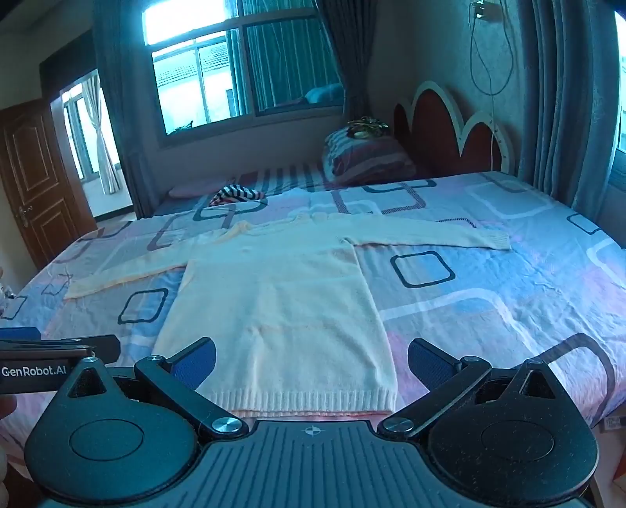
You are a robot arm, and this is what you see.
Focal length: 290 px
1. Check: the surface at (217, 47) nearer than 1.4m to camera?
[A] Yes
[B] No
[B]
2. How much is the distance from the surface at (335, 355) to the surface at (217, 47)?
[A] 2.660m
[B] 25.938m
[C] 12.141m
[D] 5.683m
[A]
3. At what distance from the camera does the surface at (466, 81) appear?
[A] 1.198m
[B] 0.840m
[A]
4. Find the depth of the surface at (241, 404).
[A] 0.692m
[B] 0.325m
[B]
